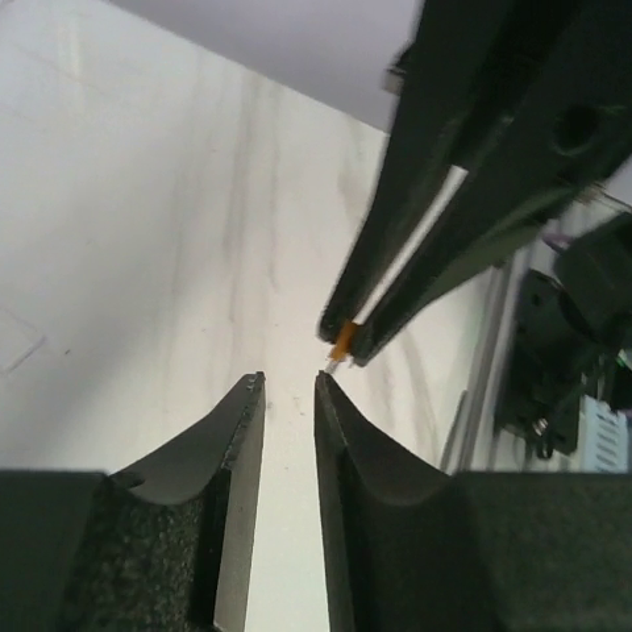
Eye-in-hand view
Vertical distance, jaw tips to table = 22.0 cm.
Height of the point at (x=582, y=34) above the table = 31.5 cm.
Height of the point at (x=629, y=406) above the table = 0.0 cm.
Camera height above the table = 35.0 cm.
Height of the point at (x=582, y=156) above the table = 29.6 cm.
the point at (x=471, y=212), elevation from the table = 27.5 cm.
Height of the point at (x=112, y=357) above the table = 0.0 cm.
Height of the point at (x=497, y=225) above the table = 27.6 cm.
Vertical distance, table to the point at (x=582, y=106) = 30.4 cm.
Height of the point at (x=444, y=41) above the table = 30.2 cm.
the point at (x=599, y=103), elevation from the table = 30.6 cm.
